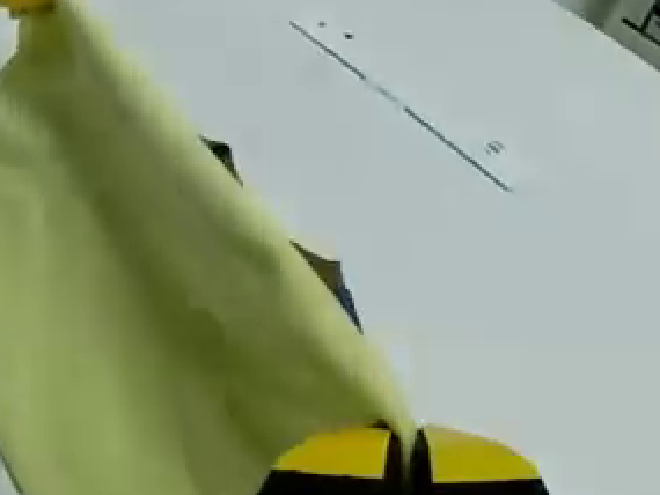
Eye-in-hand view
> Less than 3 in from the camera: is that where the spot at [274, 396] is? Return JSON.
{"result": false}
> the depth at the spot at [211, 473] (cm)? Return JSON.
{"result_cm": 17.2}
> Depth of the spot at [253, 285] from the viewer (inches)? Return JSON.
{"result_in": 5.7}
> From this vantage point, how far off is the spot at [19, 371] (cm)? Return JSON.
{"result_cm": 18.4}
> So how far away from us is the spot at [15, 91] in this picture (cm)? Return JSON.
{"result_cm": 22.7}
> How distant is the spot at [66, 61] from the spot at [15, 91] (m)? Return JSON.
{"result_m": 0.048}
